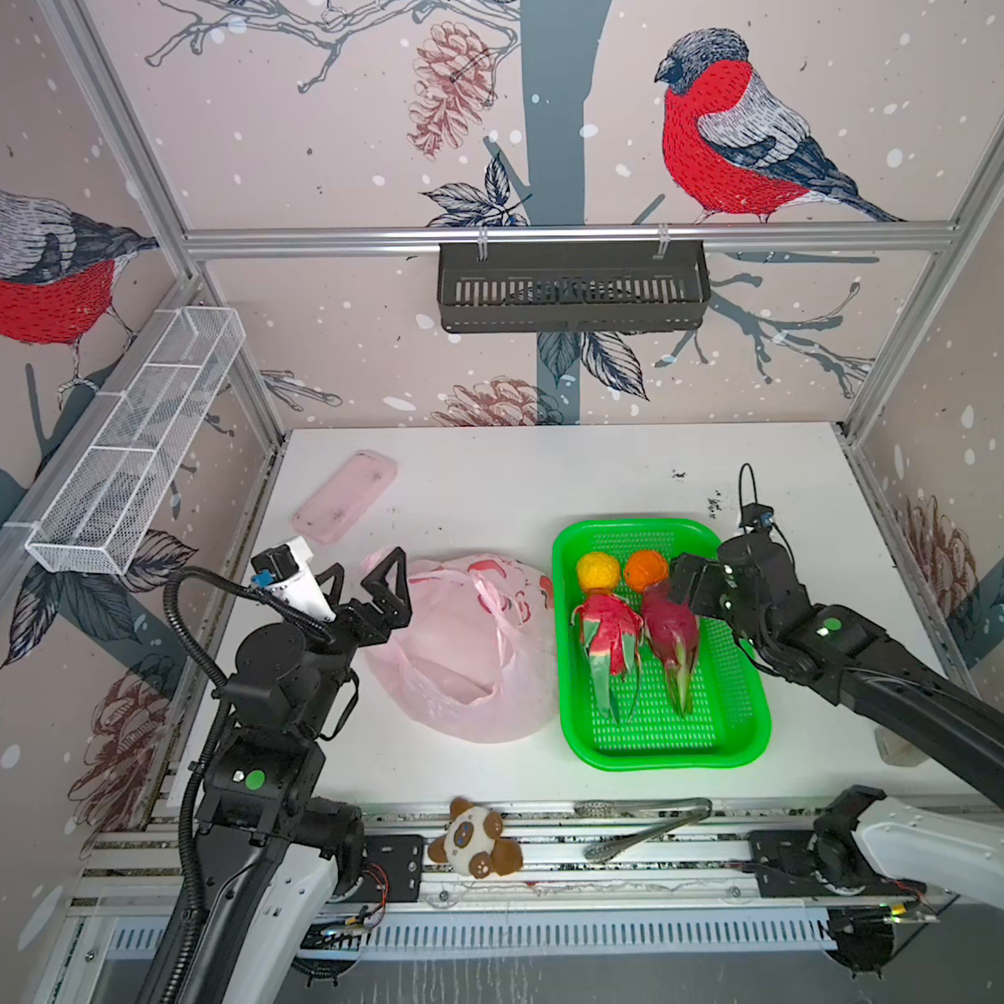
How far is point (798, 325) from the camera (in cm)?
112.4
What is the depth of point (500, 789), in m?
0.81
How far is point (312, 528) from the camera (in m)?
1.08
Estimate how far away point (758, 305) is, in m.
1.09
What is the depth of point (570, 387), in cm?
123.0
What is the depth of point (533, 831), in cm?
77.9
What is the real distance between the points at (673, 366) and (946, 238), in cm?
47.1
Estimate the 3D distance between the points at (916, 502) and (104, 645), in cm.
129.1
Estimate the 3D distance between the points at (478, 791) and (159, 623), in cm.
54.0
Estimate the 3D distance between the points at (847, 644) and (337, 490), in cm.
88.6
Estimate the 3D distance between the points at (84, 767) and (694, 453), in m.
1.08
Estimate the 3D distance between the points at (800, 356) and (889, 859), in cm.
85.2
